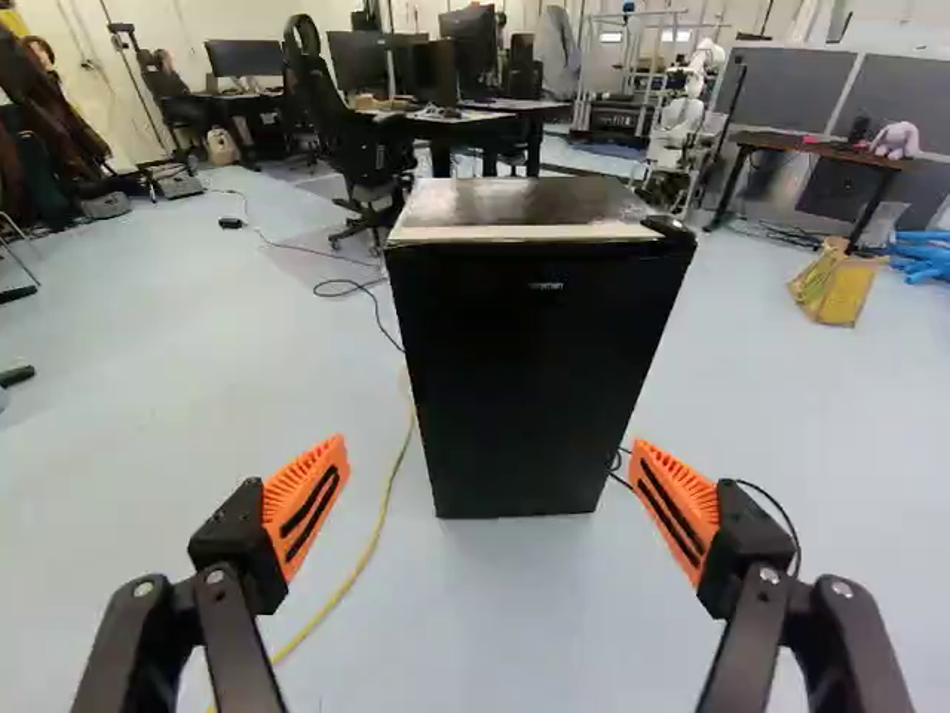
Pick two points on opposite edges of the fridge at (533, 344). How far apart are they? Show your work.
Actual size ≈ 45.6 cm
Endpoints: (403, 350), (661, 339)
Size in pixels = √((661 − 403)² + (350 − 339)²) = 258 px
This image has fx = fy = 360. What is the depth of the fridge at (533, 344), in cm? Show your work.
Distance = focal length × actual size ÷ size in pixels = 360 × 45.6 ÷ 258 = 63.6 cm
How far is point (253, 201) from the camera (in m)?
3.523
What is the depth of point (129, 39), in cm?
241.4
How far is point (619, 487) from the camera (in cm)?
108.8
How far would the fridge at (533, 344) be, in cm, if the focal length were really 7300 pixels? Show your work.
Distance = focal length × actual size ÷ size in pixels = 7300 × 45.6 ÷ 258 = 1290.2 cm
